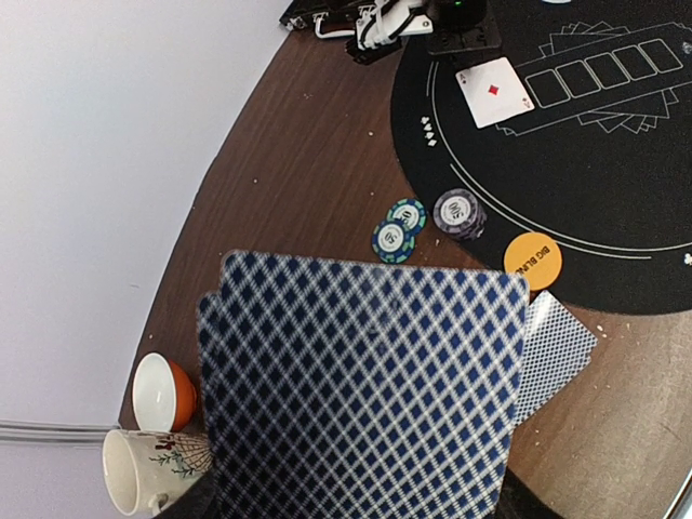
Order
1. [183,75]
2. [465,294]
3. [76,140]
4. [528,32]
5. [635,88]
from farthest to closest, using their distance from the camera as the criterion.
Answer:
[183,75], [76,140], [528,32], [635,88], [465,294]

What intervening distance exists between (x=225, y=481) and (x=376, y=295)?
0.049m

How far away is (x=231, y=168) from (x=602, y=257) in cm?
49.8

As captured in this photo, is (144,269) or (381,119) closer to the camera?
(381,119)

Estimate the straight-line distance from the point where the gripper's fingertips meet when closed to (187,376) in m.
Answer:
0.420

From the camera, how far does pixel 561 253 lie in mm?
263

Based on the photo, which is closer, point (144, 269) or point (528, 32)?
point (528, 32)

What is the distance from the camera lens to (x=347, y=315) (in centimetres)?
6.2

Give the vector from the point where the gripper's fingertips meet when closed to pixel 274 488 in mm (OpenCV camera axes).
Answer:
(-17, -9, -31)

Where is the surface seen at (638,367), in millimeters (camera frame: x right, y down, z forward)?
(214, 74, 212)

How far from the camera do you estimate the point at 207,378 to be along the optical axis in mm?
63

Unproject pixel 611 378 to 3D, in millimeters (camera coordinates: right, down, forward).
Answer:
(194, 83, 221)

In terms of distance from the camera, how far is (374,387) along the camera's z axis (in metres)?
0.062

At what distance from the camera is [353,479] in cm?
6.3

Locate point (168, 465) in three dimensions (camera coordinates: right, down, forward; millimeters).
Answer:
(-188, 196, 294)

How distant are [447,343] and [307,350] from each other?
0.080 ft

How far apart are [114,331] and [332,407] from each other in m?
0.620

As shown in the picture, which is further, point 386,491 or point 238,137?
point 238,137

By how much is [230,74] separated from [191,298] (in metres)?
0.373

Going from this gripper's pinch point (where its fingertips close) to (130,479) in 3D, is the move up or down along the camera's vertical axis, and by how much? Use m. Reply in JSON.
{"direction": "down", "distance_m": 0.182}

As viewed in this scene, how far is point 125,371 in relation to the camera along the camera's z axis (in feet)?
1.826

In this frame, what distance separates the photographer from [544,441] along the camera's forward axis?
0.235 meters

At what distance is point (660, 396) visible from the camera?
0.646 ft

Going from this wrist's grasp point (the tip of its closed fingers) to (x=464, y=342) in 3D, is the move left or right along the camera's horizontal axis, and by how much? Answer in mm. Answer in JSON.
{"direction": "right", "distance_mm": 18}

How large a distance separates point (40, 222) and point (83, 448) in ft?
1.375

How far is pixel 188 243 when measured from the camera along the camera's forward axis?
20.85 inches

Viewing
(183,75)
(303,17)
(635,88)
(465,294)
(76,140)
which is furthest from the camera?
(303,17)
